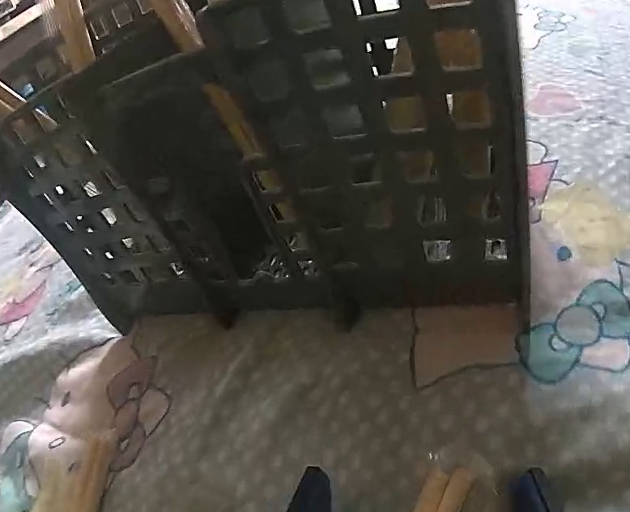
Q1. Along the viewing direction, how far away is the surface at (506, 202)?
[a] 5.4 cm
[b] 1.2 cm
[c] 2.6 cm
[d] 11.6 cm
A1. d

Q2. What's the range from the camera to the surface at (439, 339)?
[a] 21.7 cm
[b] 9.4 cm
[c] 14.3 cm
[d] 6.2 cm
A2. c

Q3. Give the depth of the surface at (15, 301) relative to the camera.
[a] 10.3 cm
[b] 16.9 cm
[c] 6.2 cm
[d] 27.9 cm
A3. d

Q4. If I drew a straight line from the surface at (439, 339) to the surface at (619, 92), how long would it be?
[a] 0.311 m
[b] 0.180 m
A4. b

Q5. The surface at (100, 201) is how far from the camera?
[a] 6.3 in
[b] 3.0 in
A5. a

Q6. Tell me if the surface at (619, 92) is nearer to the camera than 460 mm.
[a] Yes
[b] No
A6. a

